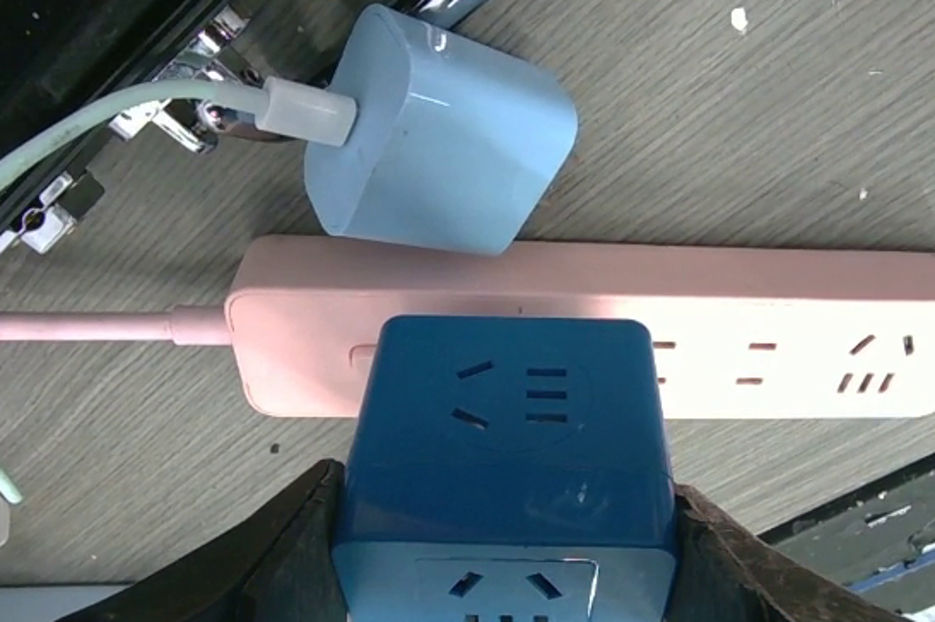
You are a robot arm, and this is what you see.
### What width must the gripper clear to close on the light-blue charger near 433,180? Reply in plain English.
In reality, the light-blue charger near 433,180 is 4.2 centimeters wide.

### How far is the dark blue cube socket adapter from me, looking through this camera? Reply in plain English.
The dark blue cube socket adapter appears at a camera distance of 12.0 centimeters.

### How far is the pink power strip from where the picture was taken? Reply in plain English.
From the viewpoint of this photo, the pink power strip is 19.6 centimeters away.

